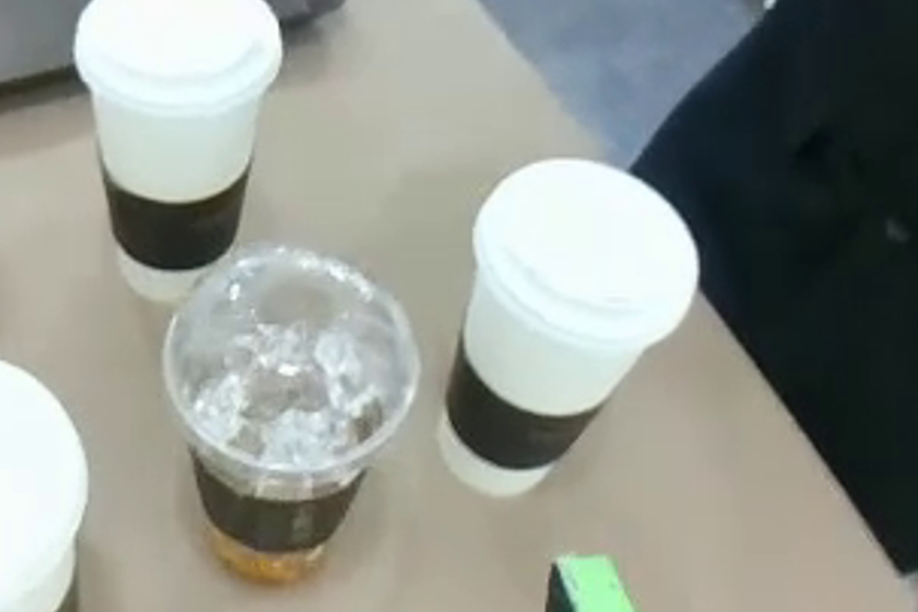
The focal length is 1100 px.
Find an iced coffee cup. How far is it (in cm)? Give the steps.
Pixel: (286, 349)
Opposite edges: (168, 346), (372, 465)
Span in pixels = √((372 − 168)² + (465 − 346)²) = 236 px
Real span ≈ 8.4 cm
Depth = focal length × real span ÷ span in pixels = 1100 × 8.4 ÷ 236 = 39.2 cm
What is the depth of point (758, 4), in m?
2.368
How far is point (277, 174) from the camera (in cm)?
64.3
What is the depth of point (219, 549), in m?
0.479
